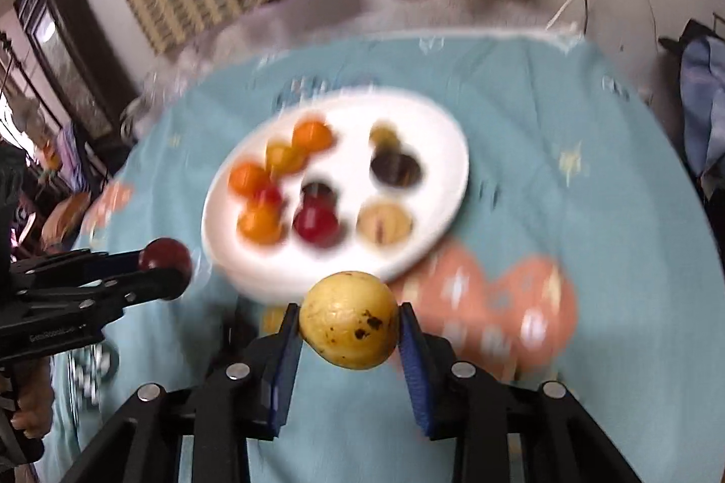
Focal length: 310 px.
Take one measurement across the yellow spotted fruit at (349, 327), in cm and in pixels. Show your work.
Real span ≈ 3.8 cm
Edge pixels: (349, 271), (349, 369)
Apparent span = 369 - 271 = 98 px
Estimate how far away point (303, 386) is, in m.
0.197
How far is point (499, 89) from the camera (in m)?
0.310
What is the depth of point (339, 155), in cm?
32.1
